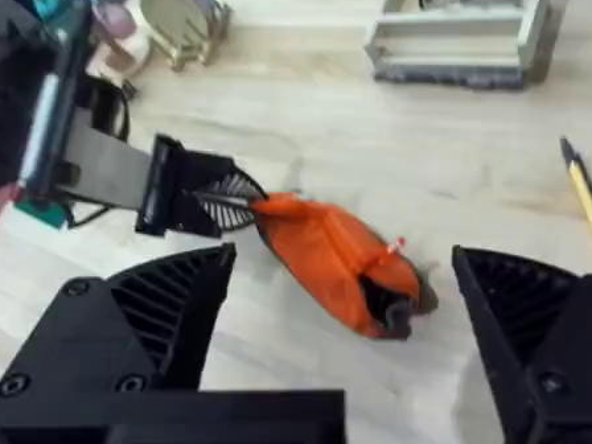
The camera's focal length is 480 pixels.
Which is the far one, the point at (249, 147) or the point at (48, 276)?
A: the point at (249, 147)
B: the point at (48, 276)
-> B
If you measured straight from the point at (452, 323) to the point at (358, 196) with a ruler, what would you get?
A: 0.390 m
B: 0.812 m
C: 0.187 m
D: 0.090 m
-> C
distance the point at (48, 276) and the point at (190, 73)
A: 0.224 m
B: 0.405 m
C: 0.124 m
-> B
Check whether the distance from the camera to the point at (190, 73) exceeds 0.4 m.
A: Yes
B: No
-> A
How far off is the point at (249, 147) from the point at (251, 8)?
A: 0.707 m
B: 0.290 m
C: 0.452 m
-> B
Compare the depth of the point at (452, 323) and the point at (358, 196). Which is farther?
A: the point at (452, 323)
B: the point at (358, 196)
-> B
